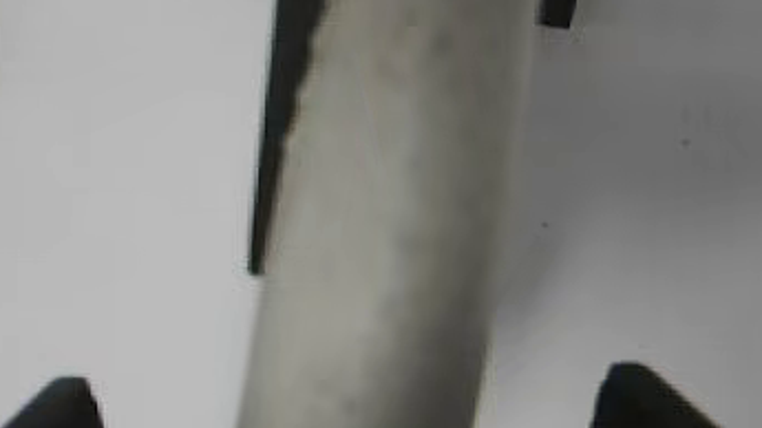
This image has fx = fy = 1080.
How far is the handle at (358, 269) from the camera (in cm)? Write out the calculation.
True span ≈ 1.7 cm
Opposite edges: (266, 254), (491, 293)
Span in the image = sqrt((491 - 266)^2 + (293 - 254)^2) = 228 px
Depth = focal length * true span / span in the image = 1080 * 1.7 / 228 = 8.1 cm
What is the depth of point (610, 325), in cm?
24.3
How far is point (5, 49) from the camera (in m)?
0.215
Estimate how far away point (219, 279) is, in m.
0.239
